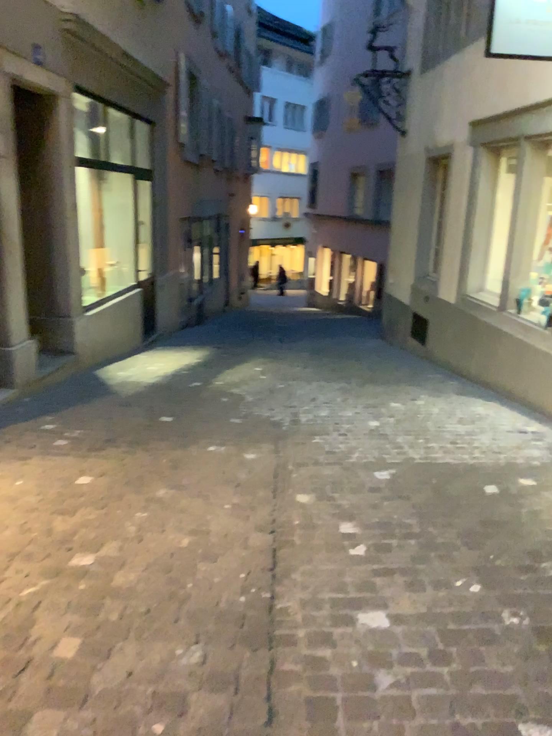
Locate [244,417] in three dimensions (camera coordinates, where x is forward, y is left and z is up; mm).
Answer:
(4887, 245, -458)

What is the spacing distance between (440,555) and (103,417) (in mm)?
2826

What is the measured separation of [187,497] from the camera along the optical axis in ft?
10.4

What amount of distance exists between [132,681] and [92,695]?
0.12 metres

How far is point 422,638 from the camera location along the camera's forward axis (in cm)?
207

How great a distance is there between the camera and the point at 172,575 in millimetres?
2398

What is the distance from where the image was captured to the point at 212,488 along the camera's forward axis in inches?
131

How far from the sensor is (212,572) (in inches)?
96.1

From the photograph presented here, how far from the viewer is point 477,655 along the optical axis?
1979 mm

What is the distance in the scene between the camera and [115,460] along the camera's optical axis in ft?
12.0

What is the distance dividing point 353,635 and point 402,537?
820mm

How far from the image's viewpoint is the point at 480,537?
9.27 ft

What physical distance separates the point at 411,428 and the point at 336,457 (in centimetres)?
94

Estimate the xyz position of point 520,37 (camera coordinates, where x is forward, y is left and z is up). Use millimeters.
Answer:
(4258, -1719, 2258)

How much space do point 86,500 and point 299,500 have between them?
1092 millimetres

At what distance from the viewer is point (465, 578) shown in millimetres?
2467

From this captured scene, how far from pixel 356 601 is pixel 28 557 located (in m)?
1.32

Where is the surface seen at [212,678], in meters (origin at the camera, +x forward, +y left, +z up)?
(1.85, 0.19, -0.97)
